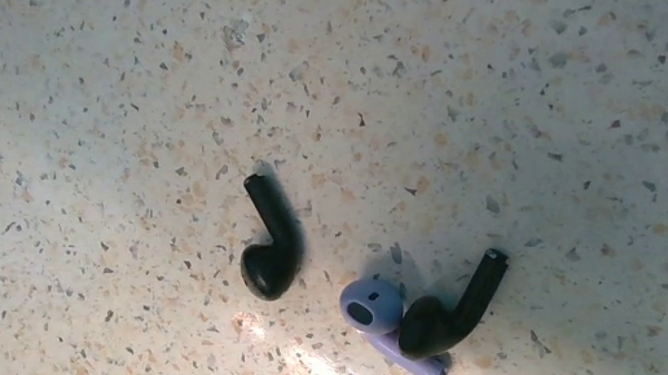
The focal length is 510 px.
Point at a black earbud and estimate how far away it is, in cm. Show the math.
Position in the image: (431, 330)
Edges: (399, 349), (502, 275)
Span in pixels = √((502 − 399)² + (349 − 275)²) = 127 px
Physical span ≈ 3.0 cm
Depth = focal length × physical span ÷ span in pixels = 510 × 3.0 ÷ 127 = 12.0 cm
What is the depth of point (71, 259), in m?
0.16
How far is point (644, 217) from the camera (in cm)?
11.0
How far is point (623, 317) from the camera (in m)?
0.11
